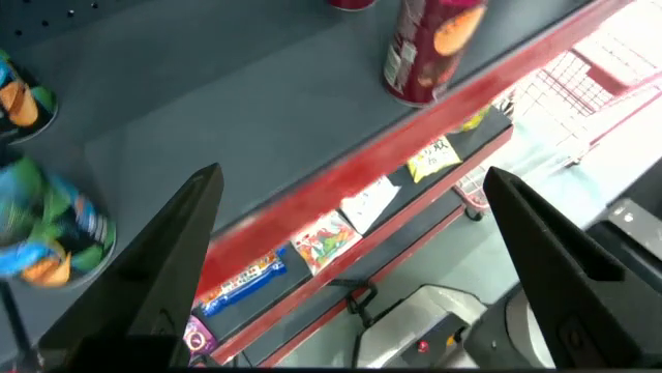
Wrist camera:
Query: what depth is the point at (539,164) at
[mm]
Result: 1341mm
Query: Looking at this photo, what's the depth of the point at (238,30)? [mm]
Result: 370mm
Query: Camera-to-point at (462,256) range? [mm]
Result: 1255mm
Query: Out of the point at (547,140) and the point at (356,120), which is closer in?
Result: The point at (356,120)
Query: Give me the direct distance from the point at (238,30) to the point at (128,88). [mm]
Result: 129mm
Query: how far away is the point at (128,88) from the camera in this shot
[mm]
Result: 328mm
Query: I'd like the distance from the camera to the point at (380,232). [mm]
Result: 733mm
